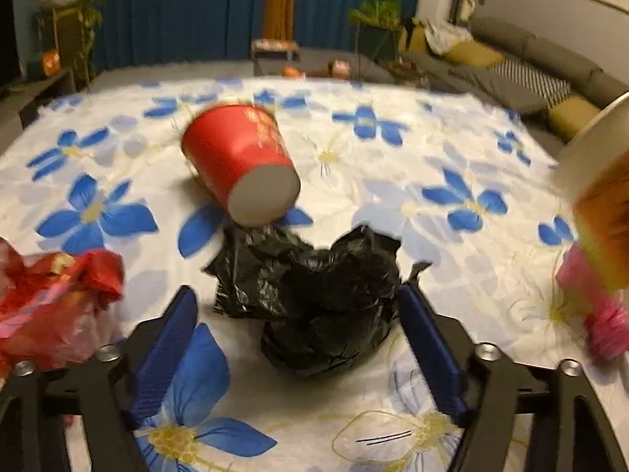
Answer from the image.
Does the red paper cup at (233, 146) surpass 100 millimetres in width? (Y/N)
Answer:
N
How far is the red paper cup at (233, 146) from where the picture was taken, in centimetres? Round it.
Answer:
Its depth is about 20 centimetres.
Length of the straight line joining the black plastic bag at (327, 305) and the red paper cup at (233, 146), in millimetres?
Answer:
approx 131 millimetres
